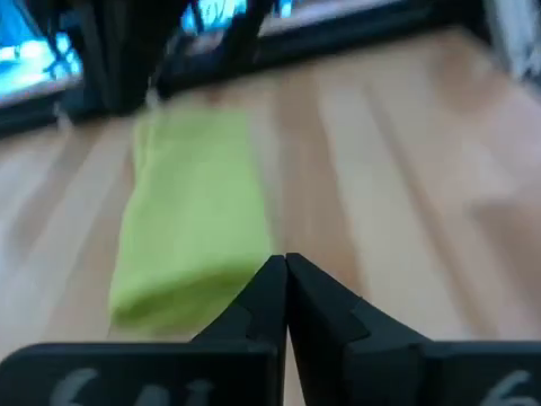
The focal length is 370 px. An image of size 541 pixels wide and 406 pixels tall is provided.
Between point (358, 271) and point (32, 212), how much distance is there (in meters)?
0.25

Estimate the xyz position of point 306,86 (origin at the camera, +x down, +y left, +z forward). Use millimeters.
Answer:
(-100, -30, 317)

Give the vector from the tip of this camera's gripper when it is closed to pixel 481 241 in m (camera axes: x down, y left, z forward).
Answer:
(-0.003, -0.091, 0.058)

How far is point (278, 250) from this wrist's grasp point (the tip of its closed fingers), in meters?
0.08

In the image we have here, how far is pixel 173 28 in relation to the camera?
7.76 inches

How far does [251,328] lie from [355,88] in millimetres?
267

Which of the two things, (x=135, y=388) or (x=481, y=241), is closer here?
(x=135, y=388)

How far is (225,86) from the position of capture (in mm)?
356

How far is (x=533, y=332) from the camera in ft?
0.45

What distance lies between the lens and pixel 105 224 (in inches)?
9.35

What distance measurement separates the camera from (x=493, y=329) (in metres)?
0.14

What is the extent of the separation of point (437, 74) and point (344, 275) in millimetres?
193

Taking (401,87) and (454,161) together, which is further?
(401,87)

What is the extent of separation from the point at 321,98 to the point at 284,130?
0.05 meters

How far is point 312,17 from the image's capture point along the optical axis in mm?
384

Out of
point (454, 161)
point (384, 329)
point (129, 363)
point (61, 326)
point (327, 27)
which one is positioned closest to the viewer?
point (129, 363)

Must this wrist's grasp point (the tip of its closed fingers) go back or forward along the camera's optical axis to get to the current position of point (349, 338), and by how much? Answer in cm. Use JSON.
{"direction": "back", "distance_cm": 5.0}

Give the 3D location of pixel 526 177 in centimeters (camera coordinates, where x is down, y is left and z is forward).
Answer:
(-1.3, -12.8, 18.9)

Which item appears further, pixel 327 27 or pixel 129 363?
pixel 327 27

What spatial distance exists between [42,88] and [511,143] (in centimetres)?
48.7

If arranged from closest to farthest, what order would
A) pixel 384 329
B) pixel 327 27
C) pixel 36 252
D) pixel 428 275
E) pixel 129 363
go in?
pixel 129 363
pixel 384 329
pixel 428 275
pixel 36 252
pixel 327 27

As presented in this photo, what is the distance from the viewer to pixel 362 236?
184mm

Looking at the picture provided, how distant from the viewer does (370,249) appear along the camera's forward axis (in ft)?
0.58

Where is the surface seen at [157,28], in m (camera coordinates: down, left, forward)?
(-0.092, 0.060, 0.190)

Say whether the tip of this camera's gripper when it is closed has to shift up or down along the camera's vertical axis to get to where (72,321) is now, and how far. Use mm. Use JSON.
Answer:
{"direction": "down", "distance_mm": 42}

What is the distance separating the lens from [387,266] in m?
0.17

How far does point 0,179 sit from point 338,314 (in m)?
0.37
